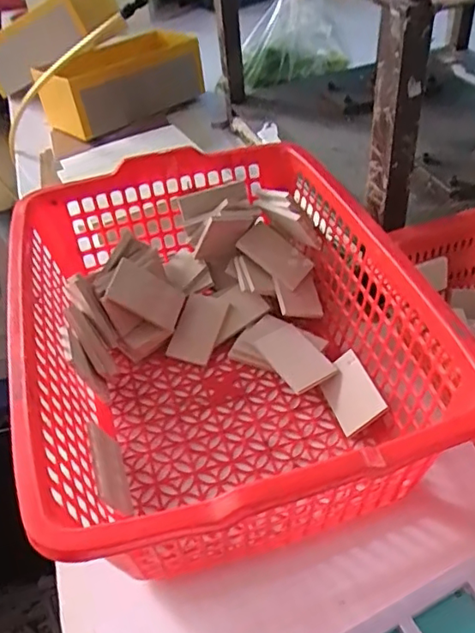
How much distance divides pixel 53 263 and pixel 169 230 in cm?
15.2

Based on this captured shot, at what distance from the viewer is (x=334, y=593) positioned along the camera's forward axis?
45.8cm

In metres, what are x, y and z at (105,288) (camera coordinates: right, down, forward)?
(-0.153, -0.032, 0.642)

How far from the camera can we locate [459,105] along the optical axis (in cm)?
96.9

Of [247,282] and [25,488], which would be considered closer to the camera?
[25,488]

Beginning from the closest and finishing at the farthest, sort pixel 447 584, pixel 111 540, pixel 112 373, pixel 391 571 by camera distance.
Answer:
pixel 111 540 → pixel 447 584 → pixel 391 571 → pixel 112 373

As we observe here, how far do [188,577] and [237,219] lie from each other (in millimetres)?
393

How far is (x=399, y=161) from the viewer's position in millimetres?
568

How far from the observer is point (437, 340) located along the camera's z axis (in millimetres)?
466

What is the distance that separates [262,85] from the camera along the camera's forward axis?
3.464 ft

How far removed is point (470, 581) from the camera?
0.41 metres

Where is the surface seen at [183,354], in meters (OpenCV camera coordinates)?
(-0.066, 0.047, 0.668)

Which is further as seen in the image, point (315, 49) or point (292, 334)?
point (315, 49)

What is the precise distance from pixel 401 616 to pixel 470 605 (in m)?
0.06

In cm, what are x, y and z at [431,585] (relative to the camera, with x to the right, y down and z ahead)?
(14.9, 20.6, 41.0)

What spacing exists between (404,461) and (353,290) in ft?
0.85

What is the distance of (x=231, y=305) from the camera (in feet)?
2.24

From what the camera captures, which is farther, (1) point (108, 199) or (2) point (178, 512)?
(1) point (108, 199)

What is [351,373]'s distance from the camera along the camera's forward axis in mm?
593

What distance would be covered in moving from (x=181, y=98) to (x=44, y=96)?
10.97 inches

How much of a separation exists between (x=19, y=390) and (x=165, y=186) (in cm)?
35.3

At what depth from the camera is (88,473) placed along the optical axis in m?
0.49

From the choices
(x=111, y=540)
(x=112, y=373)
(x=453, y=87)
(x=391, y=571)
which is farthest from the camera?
(x=453, y=87)
